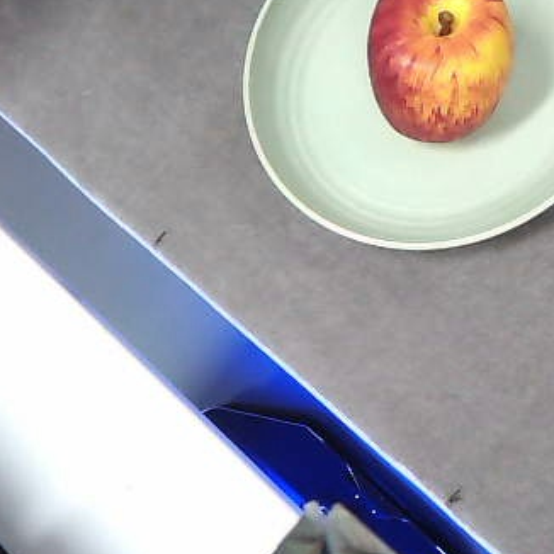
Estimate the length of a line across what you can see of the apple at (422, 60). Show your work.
Actual size ≈ 6.7 cm
Edges: (369, 60), (512, 60)
Size in the image = 512 - 369 = 143 px
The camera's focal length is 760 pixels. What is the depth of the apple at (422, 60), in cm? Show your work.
Distance = focal length × actual size / size in the image = 760 × 6.7 / 143 = 35.6 cm
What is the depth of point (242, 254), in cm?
42.9
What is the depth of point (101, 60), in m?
0.470
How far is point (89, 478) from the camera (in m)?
0.424
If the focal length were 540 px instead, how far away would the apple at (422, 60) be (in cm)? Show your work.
Distance = focal length × actual size / size in the image = 540 × 6.7 / 143 = 25.3 cm
